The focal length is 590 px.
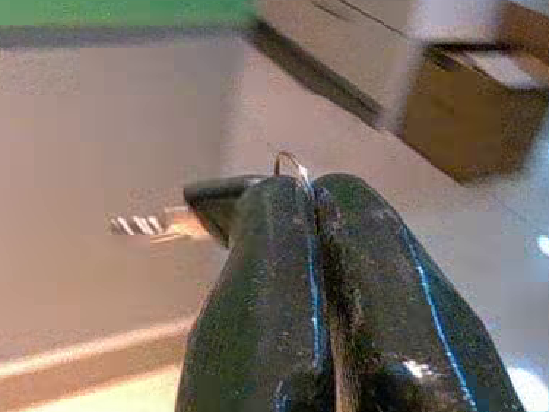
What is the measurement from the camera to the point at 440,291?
66 mm

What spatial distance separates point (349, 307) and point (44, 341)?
907 mm

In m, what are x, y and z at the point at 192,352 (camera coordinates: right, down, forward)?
(-0.009, 0.016, 0.065)

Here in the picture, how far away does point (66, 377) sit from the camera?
921 millimetres

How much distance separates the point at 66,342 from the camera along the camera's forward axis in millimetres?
898

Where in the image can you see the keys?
[184,219]

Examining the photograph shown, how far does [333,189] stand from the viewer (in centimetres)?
8.5

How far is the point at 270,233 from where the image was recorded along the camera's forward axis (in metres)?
0.07

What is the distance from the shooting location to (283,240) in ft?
0.24

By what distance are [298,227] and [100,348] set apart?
911 mm

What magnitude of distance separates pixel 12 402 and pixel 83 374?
108 mm

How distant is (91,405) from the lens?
35.70 inches

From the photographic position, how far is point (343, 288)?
69 millimetres

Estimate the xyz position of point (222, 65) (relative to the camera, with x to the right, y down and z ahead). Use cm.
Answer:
(-6.6, -18.0, 74.2)
